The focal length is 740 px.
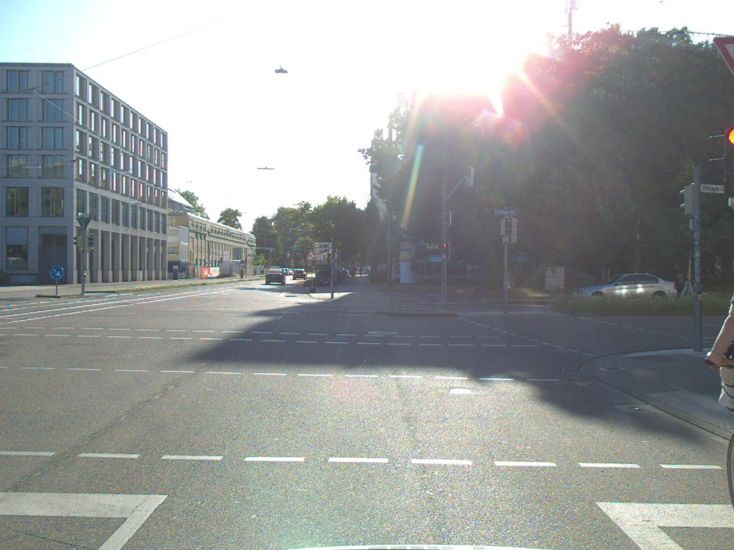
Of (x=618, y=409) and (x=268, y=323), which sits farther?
(x=268, y=323)

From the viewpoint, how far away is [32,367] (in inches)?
450

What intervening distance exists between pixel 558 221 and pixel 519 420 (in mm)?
39419

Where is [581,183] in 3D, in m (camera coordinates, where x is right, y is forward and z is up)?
(12.37, 42.32, 5.04)

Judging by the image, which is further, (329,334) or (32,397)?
(329,334)

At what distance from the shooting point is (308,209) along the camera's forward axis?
260 feet

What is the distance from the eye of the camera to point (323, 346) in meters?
15.4

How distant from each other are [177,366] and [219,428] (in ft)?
15.8

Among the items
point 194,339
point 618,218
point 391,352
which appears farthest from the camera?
point 618,218

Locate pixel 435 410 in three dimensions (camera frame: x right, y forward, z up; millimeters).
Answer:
(787, 8524, -1488)

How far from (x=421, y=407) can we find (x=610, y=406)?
7.85 ft

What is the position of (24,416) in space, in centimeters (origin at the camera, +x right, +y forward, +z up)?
(-357, 783, -141)

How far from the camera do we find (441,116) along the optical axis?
5026 centimetres

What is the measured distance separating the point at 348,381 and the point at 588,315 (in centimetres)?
1509

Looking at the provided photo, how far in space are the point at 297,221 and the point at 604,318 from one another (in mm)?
58675

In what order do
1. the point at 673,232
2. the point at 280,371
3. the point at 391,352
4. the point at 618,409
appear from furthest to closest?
the point at 673,232, the point at 391,352, the point at 280,371, the point at 618,409

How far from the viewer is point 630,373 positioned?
459 inches

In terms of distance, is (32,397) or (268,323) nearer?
(32,397)

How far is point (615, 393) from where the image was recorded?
1001 cm

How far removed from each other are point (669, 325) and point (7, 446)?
714 inches

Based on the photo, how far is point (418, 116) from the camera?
167ft

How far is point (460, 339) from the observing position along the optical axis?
56.9ft

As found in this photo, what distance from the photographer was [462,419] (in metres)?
8.12
